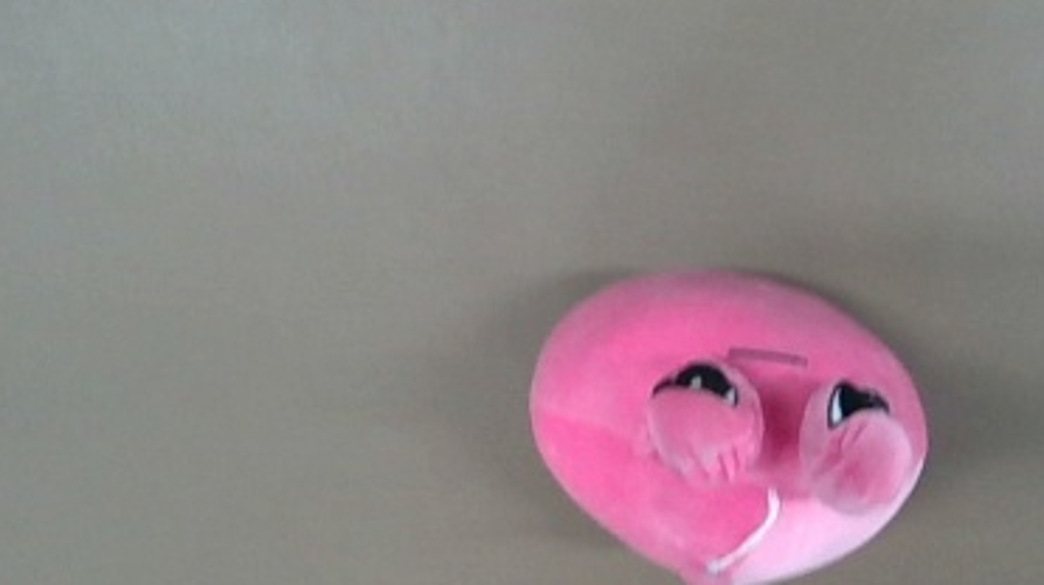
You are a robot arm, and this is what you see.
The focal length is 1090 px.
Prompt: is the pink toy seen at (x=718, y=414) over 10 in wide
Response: no

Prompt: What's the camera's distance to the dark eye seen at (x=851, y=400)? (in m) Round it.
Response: 0.44 m

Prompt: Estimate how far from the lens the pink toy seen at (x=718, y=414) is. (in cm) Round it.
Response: 41 cm

